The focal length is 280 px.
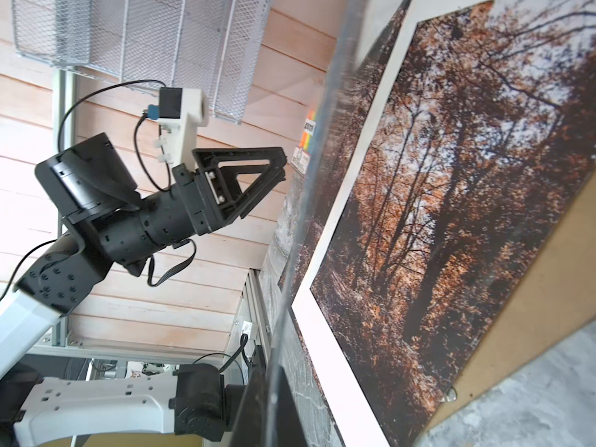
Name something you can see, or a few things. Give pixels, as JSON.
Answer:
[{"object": "clear sheet", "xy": [306, 223]}]

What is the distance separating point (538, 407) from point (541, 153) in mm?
126

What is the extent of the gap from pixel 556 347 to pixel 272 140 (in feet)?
1.731

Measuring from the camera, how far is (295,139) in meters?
0.605

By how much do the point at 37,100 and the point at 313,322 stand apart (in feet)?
1.946

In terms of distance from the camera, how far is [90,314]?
0.639 metres

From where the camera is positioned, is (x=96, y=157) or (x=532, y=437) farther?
(x=96, y=157)

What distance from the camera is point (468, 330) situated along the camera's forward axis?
187 mm

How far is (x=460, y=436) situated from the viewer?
0.597 feet

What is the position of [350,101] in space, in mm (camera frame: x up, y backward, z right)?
(155, -384, 68)

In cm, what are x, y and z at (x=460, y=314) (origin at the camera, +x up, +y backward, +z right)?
(-5.6, -19.3, 10.4)

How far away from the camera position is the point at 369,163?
12.53 inches

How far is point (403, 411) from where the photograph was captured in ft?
0.714

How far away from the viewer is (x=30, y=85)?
1.414 feet

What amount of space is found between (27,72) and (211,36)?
1.139ft

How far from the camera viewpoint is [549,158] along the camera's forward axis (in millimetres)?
169

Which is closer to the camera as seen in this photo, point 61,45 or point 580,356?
point 580,356
